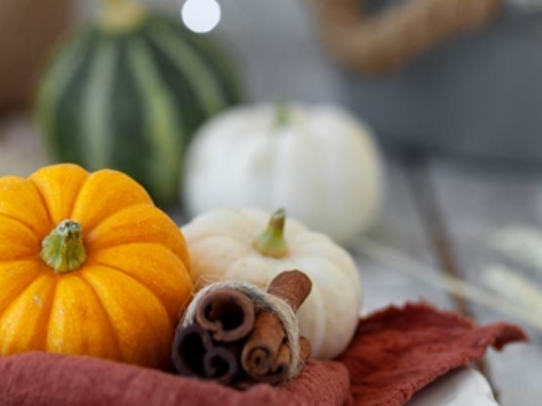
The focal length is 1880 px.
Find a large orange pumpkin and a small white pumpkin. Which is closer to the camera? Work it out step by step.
Large orange pumpkin: pixel (57, 268), depth: about 54.6 cm
Small white pumpkin: pixel (288, 167), depth: about 81.3 cm
Comparison: 54.6 < 81.3
Answer: large orange pumpkin
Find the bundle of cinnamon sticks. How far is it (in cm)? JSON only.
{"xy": [242, 333], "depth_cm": 51.8}
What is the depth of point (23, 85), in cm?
106.7
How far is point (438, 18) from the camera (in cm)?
87.3
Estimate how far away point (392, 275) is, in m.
0.803
